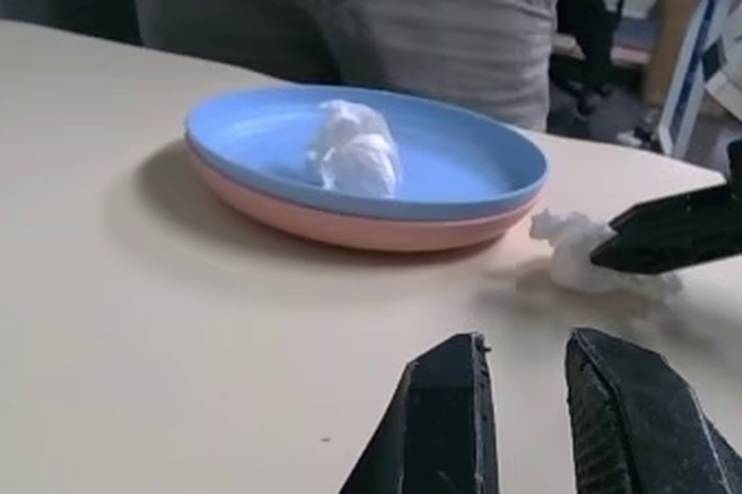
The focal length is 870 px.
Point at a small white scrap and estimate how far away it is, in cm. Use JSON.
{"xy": [354, 161], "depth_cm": 42.5}
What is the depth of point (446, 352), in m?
0.089
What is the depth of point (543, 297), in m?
0.408
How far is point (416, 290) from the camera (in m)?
0.390
